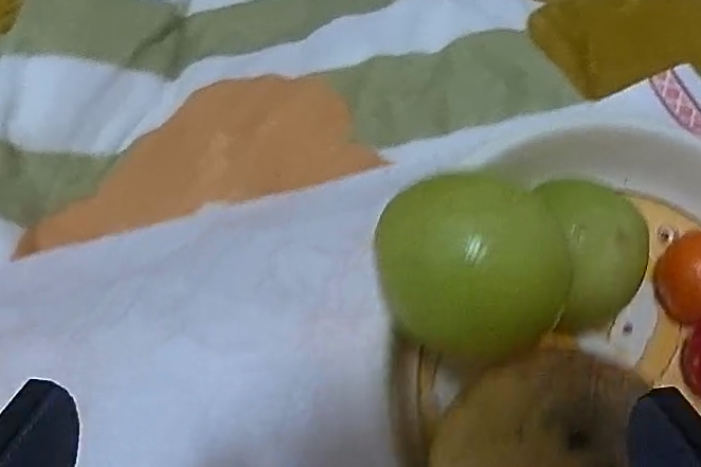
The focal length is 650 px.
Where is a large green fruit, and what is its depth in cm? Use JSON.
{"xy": [474, 264], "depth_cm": 16.4}
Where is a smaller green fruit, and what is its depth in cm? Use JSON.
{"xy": [604, 230], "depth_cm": 19.7}
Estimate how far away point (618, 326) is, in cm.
23.0
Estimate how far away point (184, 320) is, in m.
0.224
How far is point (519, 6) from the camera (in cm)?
49.1
